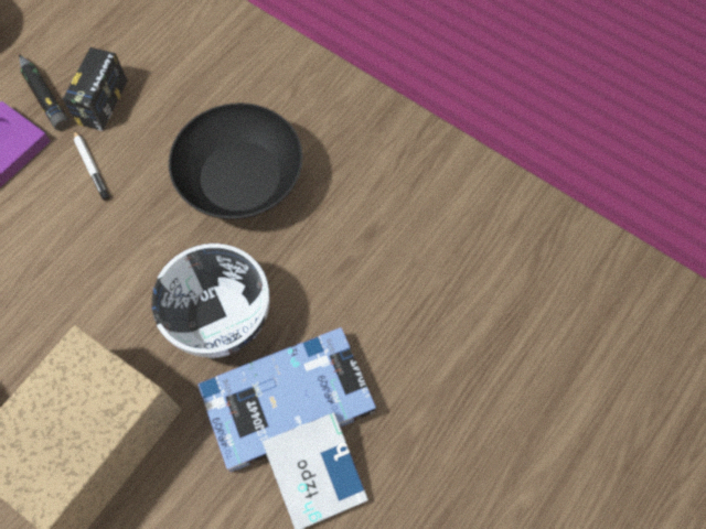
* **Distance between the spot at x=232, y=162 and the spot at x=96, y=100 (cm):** 13.9
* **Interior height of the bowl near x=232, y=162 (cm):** 3.0
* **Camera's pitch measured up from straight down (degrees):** 24
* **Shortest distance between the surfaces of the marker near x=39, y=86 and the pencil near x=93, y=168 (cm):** 0.9
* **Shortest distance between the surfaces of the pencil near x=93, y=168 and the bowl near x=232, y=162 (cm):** 6.9
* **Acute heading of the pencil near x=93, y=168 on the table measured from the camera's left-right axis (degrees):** 61
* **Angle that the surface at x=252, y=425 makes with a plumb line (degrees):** 90
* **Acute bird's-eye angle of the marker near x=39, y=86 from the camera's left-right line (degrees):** 56
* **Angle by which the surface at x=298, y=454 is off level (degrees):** 17
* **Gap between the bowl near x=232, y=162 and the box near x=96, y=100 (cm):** 8.8
